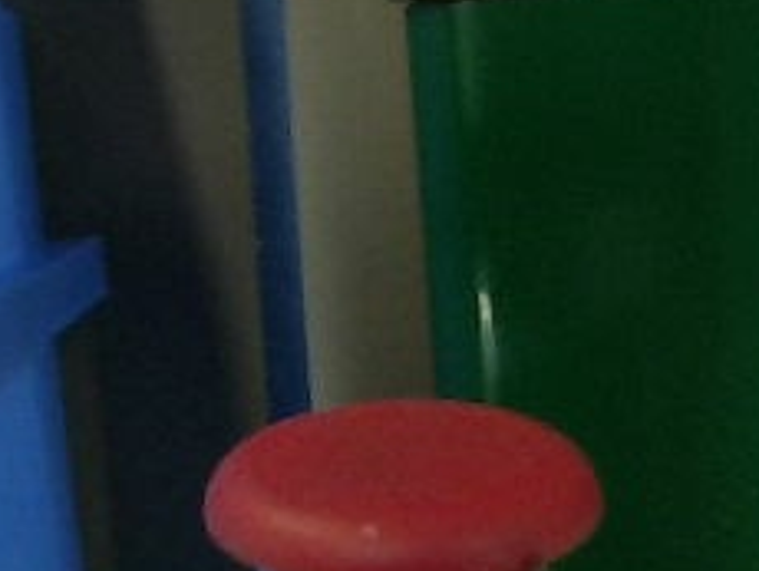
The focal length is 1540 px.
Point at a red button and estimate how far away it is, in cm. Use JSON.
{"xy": [391, 513], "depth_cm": 14.5}
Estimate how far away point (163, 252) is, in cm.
34.7
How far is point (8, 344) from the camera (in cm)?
28.0
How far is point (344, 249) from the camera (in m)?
0.34
